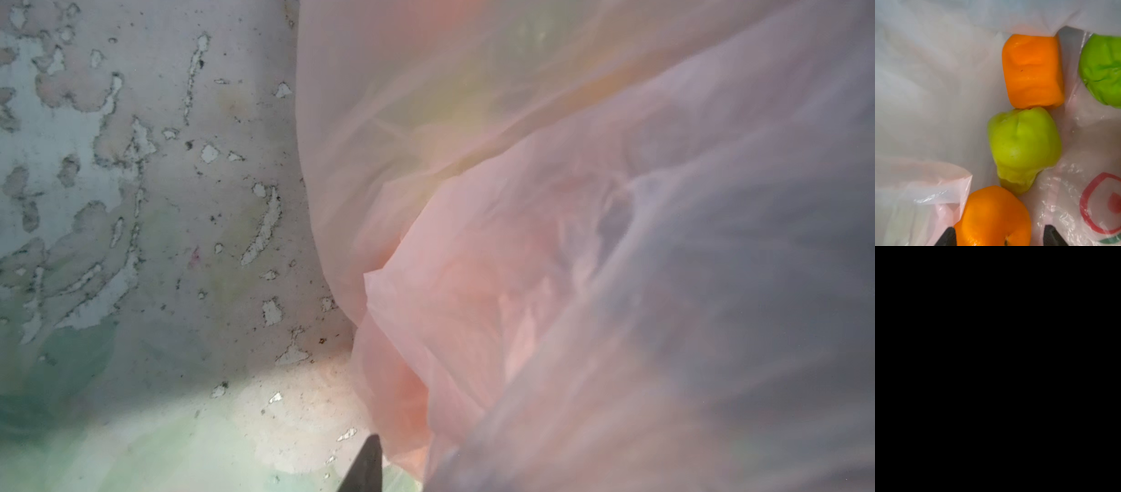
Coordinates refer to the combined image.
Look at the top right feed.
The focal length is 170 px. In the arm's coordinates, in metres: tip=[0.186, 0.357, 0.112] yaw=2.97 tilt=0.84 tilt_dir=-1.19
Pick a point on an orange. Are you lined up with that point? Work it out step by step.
Orange: at (993, 223)
Spot straight below the gripper: (1029, 216)
Offset right in the picture ≈ -0.018 m
Offset up in the picture ≈ -0.001 m
Picture right, in the arm's axes = (cos(yaw), sin(yaw)) = (cos(2.97), sin(2.97)) = (-0.985, 0.171)
Picture up, in the arm's axes = (-sin(yaw), cos(yaw)) = (-0.171, -0.985)
Move = offset right · picture right + offset up · picture up = -0.018 · (-0.985, 0.171) + (-0.001) · (-0.171, -0.985) = (0.018, -0.002) m
New position = tip + move = (0.186, 0.357) + (0.018, -0.002) = (0.204, 0.355) m
Distance to move = √(0.018² + (-0.002)²) = 0.018 m
Lined up (within 0.02 m)? 0.018 < 0.02, so yes
